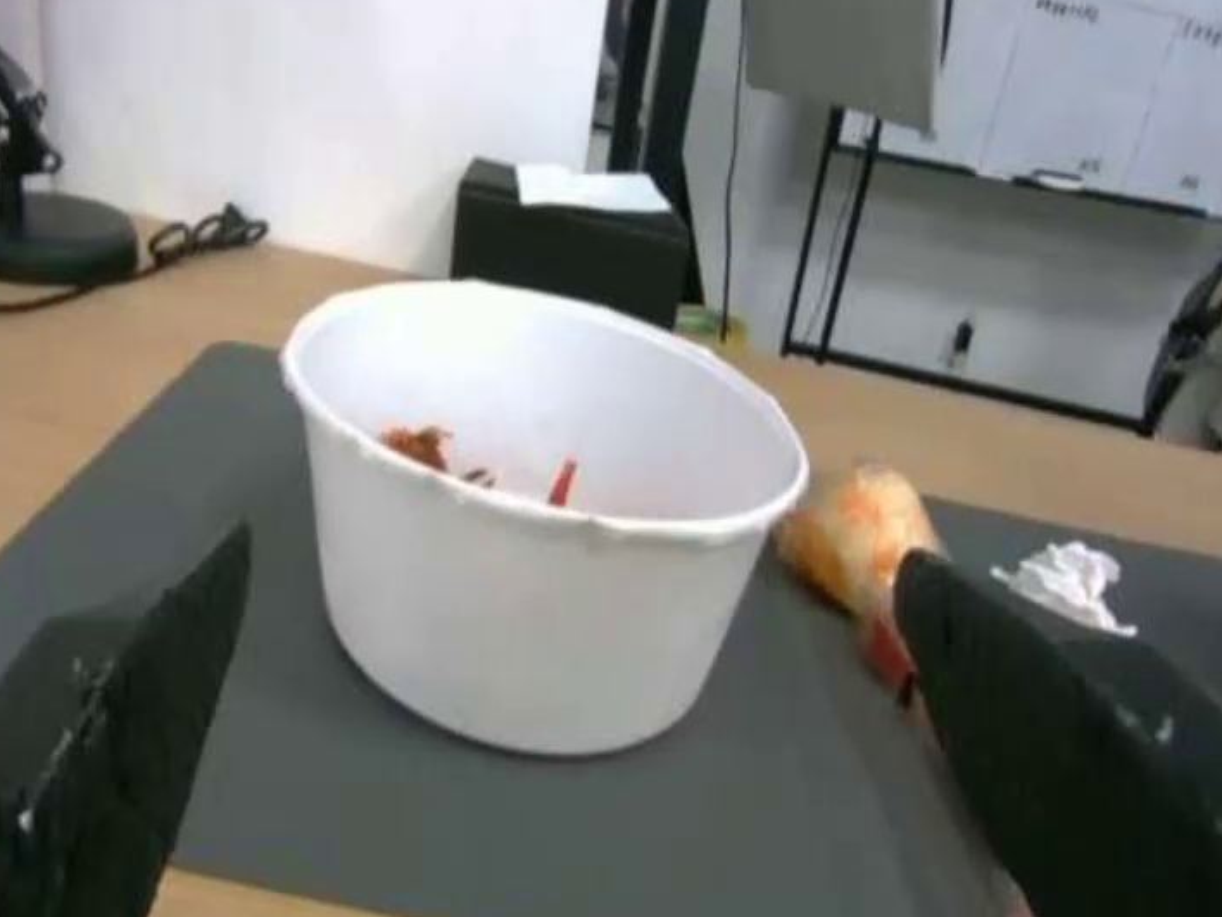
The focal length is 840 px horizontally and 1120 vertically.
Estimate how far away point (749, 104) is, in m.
2.680
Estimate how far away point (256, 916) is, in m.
0.275
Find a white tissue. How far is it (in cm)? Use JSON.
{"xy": [1067, 577], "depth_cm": 47.7}
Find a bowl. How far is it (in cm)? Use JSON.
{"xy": [532, 624], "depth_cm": 31.7}
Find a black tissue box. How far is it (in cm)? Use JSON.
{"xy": [623, 261], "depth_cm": 70.5}
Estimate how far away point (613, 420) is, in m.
0.466
